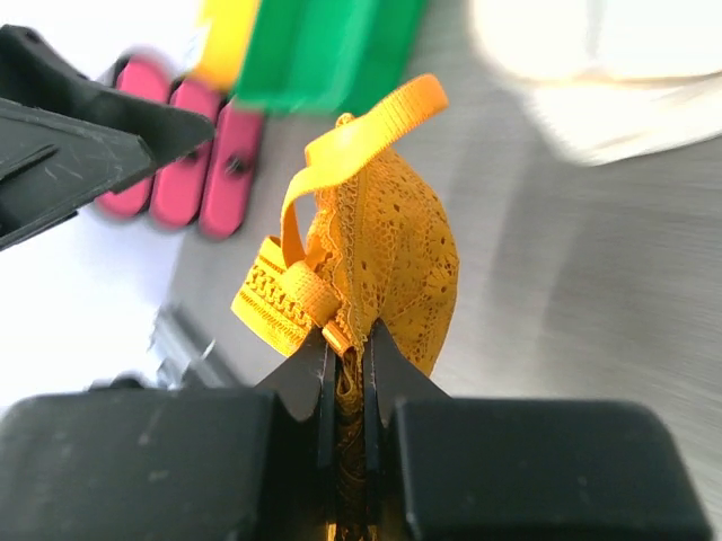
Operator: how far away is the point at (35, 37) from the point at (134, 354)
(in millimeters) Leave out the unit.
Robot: 682
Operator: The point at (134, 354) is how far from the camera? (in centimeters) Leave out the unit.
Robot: 81.7
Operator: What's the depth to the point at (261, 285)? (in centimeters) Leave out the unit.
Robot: 14.5
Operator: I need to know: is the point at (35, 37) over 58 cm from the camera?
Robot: No
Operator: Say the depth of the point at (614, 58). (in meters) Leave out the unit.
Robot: 0.216
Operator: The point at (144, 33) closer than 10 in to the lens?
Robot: No
